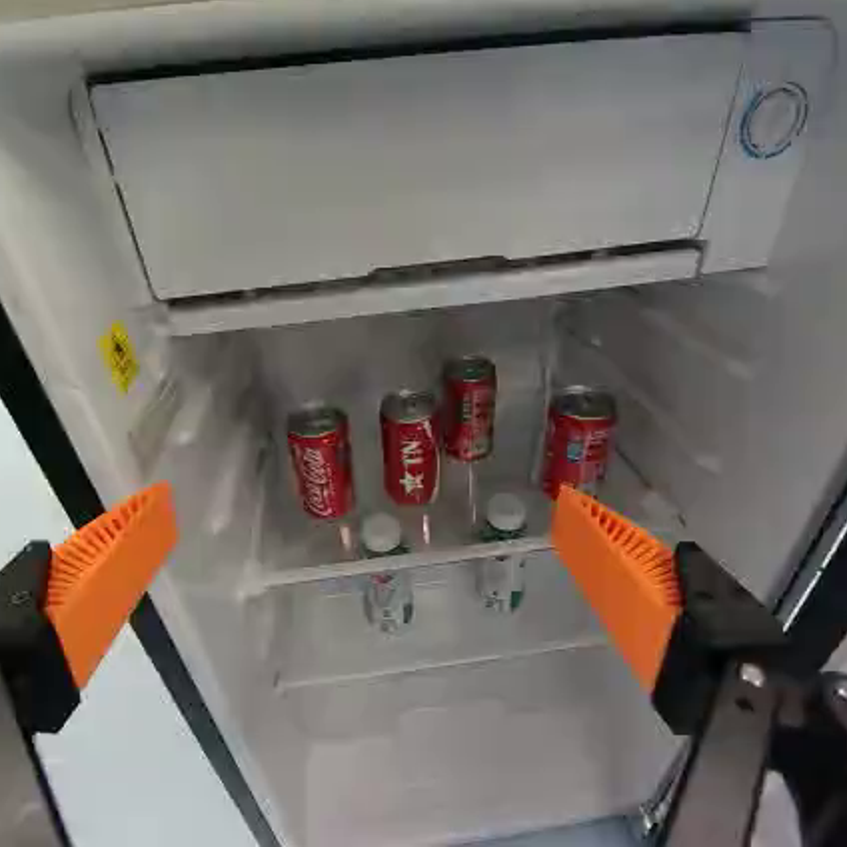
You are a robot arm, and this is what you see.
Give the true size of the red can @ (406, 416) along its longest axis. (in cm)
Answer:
11.1 centimetres
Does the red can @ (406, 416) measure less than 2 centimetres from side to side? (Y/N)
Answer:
N
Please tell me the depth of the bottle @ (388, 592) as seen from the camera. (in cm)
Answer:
51.7 centimetres
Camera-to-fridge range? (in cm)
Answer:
24.3 centimetres
